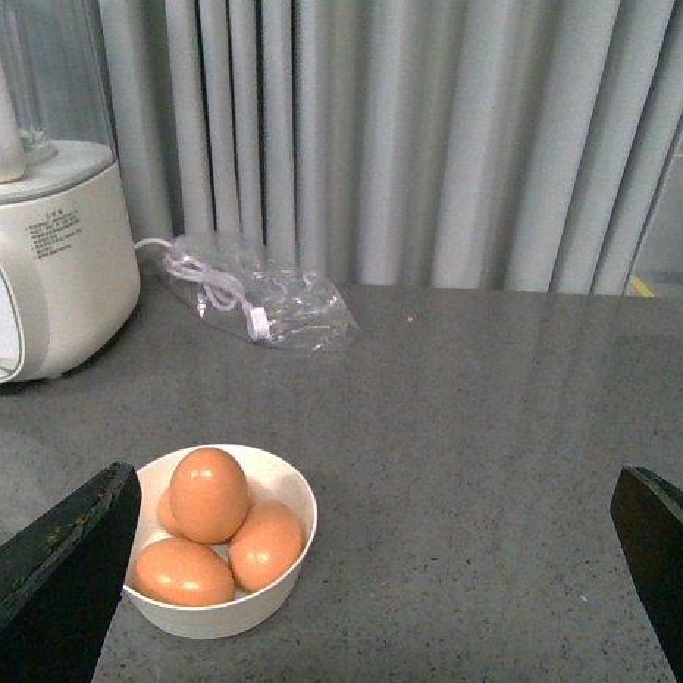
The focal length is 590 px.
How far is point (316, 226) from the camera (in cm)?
68.7
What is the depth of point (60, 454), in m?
0.438
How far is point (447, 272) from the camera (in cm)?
71.7
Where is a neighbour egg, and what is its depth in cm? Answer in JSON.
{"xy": [207, 482], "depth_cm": 30.7}
